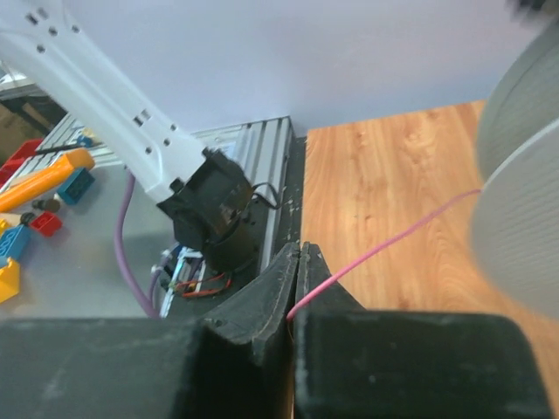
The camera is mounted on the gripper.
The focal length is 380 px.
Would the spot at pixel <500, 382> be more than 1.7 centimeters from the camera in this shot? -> yep
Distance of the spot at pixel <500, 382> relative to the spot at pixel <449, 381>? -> about 0.4 centimeters
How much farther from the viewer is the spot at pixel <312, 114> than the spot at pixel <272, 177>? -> about 9.1 centimeters
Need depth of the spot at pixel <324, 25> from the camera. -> about 55.6 centimeters
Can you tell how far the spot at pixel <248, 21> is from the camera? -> about 57.0 centimeters
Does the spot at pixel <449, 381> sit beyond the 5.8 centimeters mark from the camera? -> nope
